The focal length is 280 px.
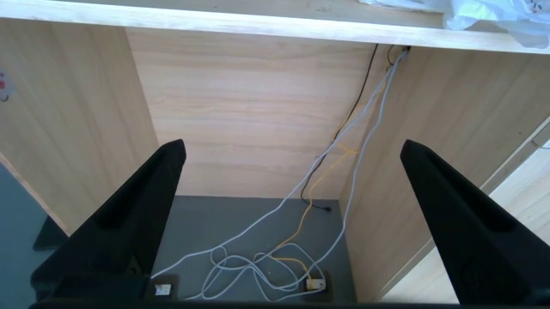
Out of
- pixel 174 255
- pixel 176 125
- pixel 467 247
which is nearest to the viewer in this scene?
pixel 467 247

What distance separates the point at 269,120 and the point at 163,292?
0.723m

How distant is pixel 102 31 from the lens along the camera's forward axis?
672 mm

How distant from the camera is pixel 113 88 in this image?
2.401ft

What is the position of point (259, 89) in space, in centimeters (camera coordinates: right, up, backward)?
(-4.8, 24.5, -91.2)

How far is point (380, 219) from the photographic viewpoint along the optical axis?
2.996 feet

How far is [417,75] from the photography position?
2.403ft

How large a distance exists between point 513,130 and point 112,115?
839 millimetres

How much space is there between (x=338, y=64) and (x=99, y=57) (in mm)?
619

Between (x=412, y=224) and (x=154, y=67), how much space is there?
32.75 inches

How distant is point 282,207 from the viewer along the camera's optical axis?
128.3 centimetres

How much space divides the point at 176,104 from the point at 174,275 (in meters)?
0.622

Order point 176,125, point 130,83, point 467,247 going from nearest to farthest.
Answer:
point 467,247, point 130,83, point 176,125

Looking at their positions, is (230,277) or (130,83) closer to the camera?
(130,83)

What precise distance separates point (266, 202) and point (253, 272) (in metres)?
0.306

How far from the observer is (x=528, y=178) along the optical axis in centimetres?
49.5

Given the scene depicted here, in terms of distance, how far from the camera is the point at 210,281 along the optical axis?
42.89 inches

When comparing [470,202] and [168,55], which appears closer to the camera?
[470,202]

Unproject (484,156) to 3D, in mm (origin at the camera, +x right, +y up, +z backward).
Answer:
(382, 22, -533)

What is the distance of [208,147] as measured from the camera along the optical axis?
1.088 m

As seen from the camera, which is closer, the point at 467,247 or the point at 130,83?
the point at 467,247

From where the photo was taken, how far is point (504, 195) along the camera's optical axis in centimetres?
52.8

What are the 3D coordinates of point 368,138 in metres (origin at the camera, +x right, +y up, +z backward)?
(0.326, 0.102, -1.013)
